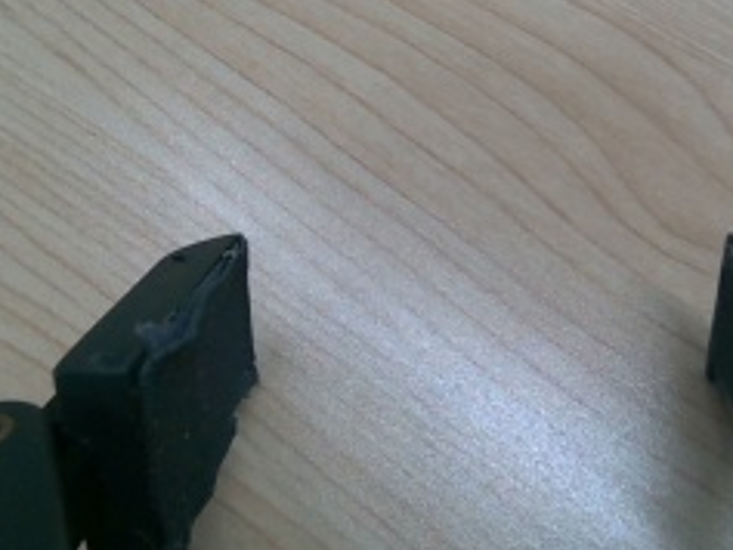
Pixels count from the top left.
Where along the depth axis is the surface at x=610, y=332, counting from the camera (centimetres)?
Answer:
10.7 cm
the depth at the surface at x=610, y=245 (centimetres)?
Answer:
11.4 cm
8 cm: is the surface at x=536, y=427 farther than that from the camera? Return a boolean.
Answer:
True
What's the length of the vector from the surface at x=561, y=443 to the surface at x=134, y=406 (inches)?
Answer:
2.5 in
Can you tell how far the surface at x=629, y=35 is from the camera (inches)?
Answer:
5.3 in
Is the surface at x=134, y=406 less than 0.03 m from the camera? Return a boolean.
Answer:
False
